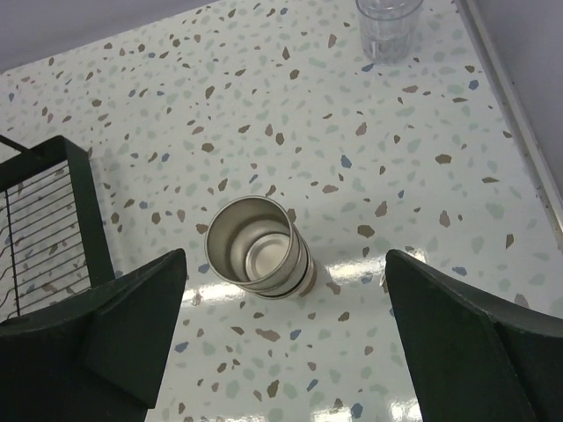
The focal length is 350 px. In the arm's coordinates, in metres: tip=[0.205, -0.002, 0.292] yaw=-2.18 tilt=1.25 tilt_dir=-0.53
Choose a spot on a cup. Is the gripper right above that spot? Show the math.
Cup: pixel (388, 21)
Where the gripper would land: (345, 315)
Offset right in the image ≈ 0.080 m
Offset up in the image ≈ 0.335 m
Image right, in the arm's axes = (cos(yaw), sin(yaw)) = (cos(-2.18), sin(-2.18)) = (-0.572, -0.820)
Image up, in the arm's axes = (-sin(yaw), cos(yaw)) = (0.820, -0.572)
Move = offset right * image right + offset up * image up = 0.080 * (-0.572, -0.820) + 0.335 * (0.820, -0.572) = (0.229, -0.257) m
Goal = tip + move = (0.205, -0.002) + (0.229, -0.257) = (0.434, -0.259) m
Distance to move = sqrt(0.229^2 + (-0.257)^2) = 0.344 m
Lined up (within 0.02 m)? 0.344 >= 0.02, so no
